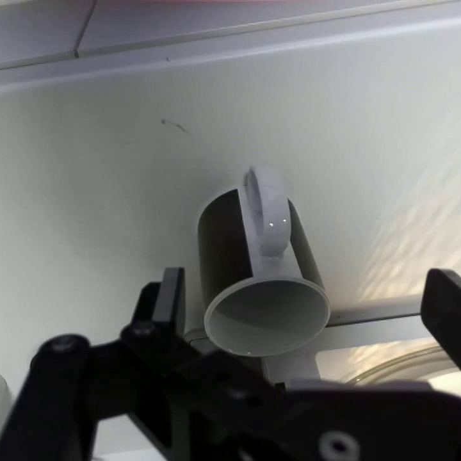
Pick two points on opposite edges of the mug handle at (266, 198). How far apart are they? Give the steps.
Physical size ≈ 6.3 cm
Edge pixels: (259, 167), (281, 255)
Size in pixels = sqrt((281 - 259)^2 + (255 - 167)^2) = 91 px
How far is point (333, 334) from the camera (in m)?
0.458
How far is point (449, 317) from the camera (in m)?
0.144
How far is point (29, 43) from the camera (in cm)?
32.7
